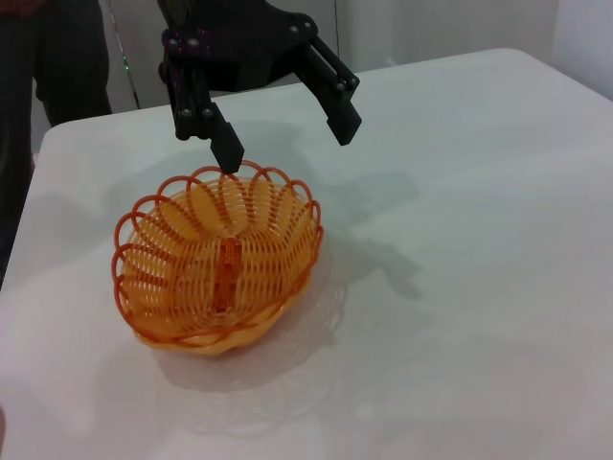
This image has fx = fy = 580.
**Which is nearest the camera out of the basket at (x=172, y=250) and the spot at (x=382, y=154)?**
basket at (x=172, y=250)

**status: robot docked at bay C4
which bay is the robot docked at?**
it's docked at bay C4.

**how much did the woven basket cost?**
can't tell from the photo

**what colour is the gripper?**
the gripper is black.

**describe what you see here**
a black robot gripper is above a woven basket with a looped rim on a white table, and there's a small orange-red object inside the basket.

